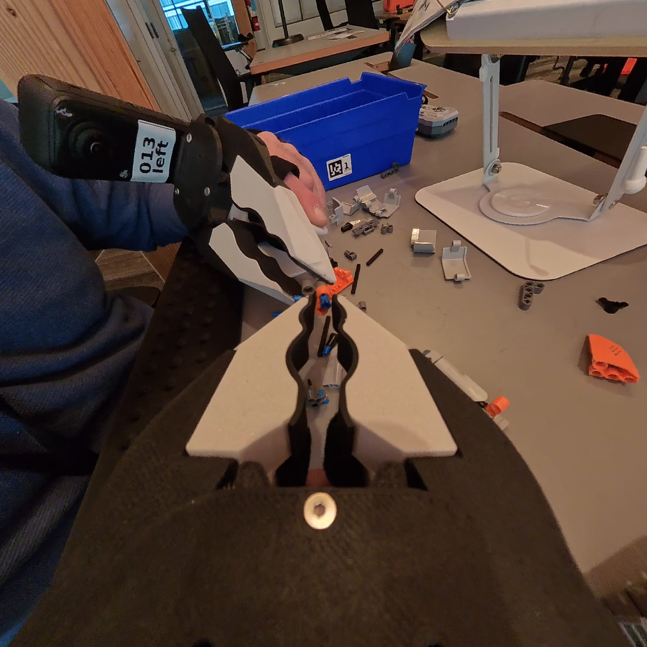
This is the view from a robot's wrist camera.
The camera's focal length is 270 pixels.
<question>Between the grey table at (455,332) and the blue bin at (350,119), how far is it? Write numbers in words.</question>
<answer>Three hundred thirty-five millimetres</answer>
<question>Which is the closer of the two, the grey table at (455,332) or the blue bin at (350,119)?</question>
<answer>The grey table</answer>
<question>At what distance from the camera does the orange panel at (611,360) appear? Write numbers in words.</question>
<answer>One hundred eighty-six millimetres</answer>
